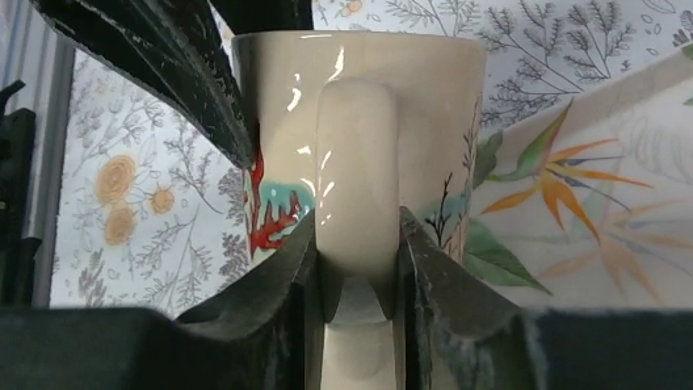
Check whether the handle near (358, 201) measures more than 40 millimetres from side to side. (Y/N) N
Give an estimate of the distance between the leaf-print tray near (629, 196) and the mug near (366, 116). Answer in a sentence. From the leaf-print tray near (629, 196) to the mug near (366, 116) it is 182 millimetres.
What's the depth to the mug near (366, 116)? Answer in a sentence. The distance from the camera to the mug near (366, 116) comes out to 116 millimetres.
Looking at this picture, how long is the handle near (358, 201)? Answer in a sentence. The physical length of the handle near (358, 201) comes to roughly 59 millimetres.
